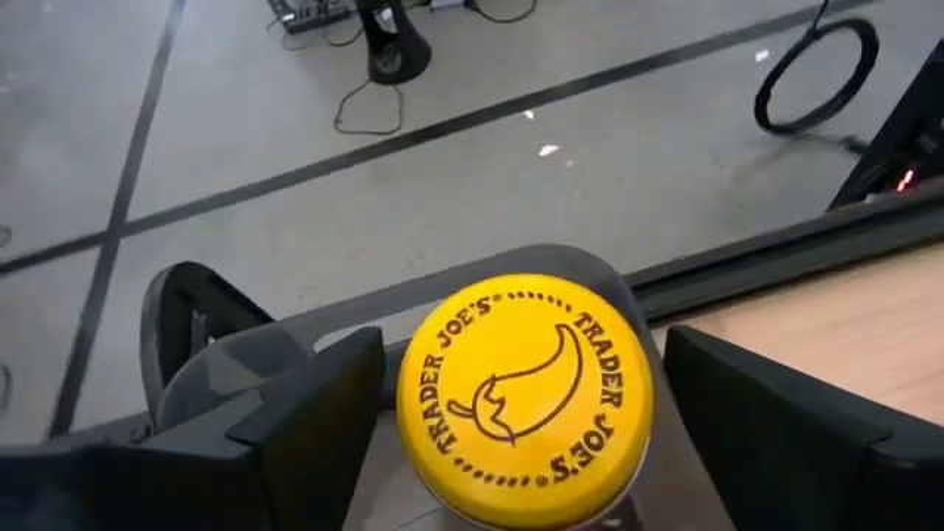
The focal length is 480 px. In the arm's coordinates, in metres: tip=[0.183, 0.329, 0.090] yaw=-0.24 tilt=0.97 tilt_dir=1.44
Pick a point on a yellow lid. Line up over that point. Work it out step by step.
Yellow lid: at (525, 391)
Spot straight below the gripper: (520, 353)
Offset right in the image ≈ 0.001 m
Offset up in the image ≈ -0.017 m
Image right, in the arm's axes = (cos(yaw), sin(yaw)) = (cos(-0.24), sin(-0.24)) = (0.971, -0.238)
Image up, in the arm's axes = (-sin(yaw), cos(yaw)) = (0.238, 0.971)
Move = offset right · image right + offset up · image up = 0.001 · (0.971, -0.238) + (-0.017) · (0.238, 0.971) = (-0.003, -0.017) m
Target = tip + move = (0.183, 0.329) + (-0.003, -0.017) = (0.180, 0.312) m
Distance to move = √((-0.003)² + (-0.017)²) = 0.017 m
Already lined up (within 0.02 m)? 0.017 < 0.02, so yes
